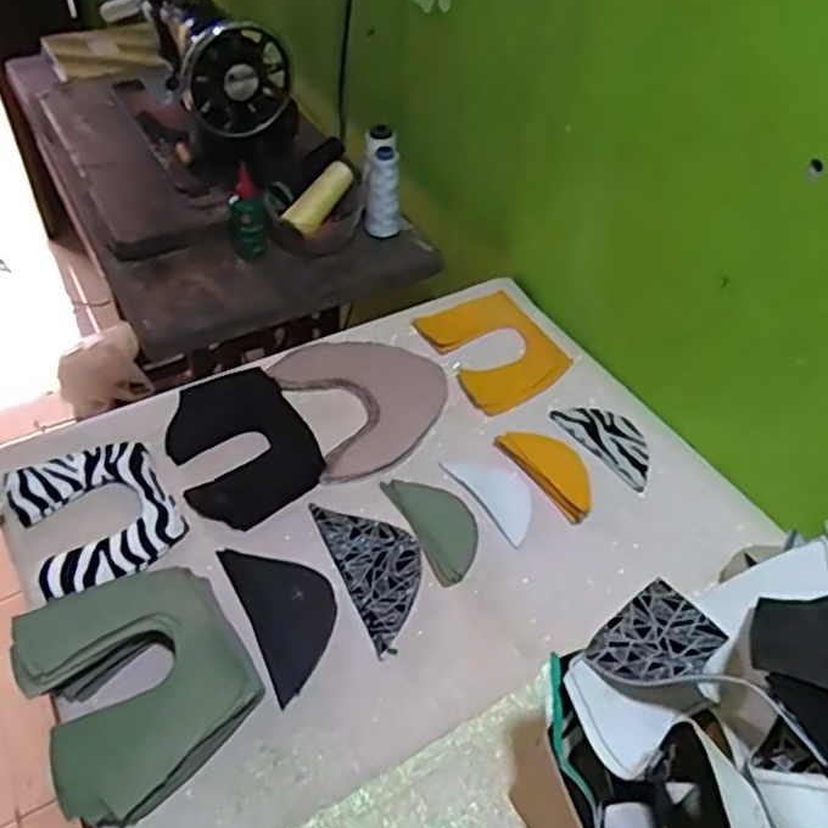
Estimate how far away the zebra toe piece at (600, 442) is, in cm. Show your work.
Edges: (551, 410), (645, 489)
Actual span ≈ 12.1 cm
Span in pixels = √((645 - 551)² + (489 - 410)²) = 123 px
Focal length ≈ 760 px
Depth = focal length · actual span / span in pixels = 760 · 12.1 / 123 = 74.8 cm
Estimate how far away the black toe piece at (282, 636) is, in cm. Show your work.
Edges: (220, 551), (285, 707)
Actual span ≈ 13.9 cm
Span in pixels = √((285 - 220)² + (707 - 551)²) = 169 px
Depth = focal length · actual span / span in pixels = 760 · 13.9 / 169 = 62.5 cm
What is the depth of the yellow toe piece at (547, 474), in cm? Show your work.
Edges: (503, 433), (585, 518)
Actual span ≈ 11.1 cm
Span in pixels = √((585 - 503)² + (518 - 433)²) = 118 px
Depth = focal length · actual span / span in pixels = 760 · 11.1 / 118 = 71.5 cm
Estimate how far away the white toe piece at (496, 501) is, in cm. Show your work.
Edges: (445, 463), (520, 546)
Actual span ≈ 10.4 cm
Span in pixels = √((520 - 445)² + (546 - 463)²) = 112 px
Depth = focal length · actual span / span in pixels = 760 · 10.4 / 112 = 70.6 cm
